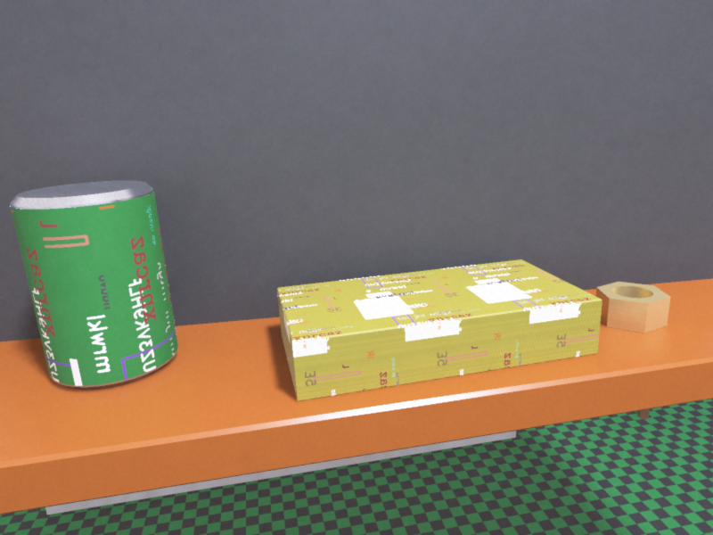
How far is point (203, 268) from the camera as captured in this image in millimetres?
383

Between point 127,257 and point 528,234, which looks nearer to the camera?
point 127,257

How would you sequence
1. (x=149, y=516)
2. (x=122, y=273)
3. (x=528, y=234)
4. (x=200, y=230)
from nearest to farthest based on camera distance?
1. (x=122, y=273)
2. (x=200, y=230)
3. (x=528, y=234)
4. (x=149, y=516)

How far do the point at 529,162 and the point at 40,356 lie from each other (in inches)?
14.26

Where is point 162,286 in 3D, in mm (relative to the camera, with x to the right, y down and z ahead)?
(-116, 11, 320)

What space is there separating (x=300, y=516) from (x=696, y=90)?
1168 mm

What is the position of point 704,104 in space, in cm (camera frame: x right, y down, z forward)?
(25.6, -12.0, 39.4)

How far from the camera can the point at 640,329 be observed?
0.343 meters

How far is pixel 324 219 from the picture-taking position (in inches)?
15.10

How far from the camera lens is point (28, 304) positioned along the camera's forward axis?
1.229 ft

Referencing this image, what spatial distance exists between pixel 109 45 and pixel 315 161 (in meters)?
0.147

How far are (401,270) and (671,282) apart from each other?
0.731 ft

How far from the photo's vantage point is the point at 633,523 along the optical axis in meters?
1.174

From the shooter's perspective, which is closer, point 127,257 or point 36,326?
point 127,257

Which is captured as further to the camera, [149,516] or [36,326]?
[149,516]

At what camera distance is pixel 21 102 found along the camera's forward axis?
33.9 cm

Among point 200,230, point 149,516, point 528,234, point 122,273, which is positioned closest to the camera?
point 122,273

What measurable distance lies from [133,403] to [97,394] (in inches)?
1.07

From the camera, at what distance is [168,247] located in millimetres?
375

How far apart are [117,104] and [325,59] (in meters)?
0.138

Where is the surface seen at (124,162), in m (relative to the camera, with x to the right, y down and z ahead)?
(-0.154, -0.070, 0.356)

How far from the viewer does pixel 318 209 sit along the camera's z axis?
381 millimetres

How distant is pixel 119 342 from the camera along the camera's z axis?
0.980 feet
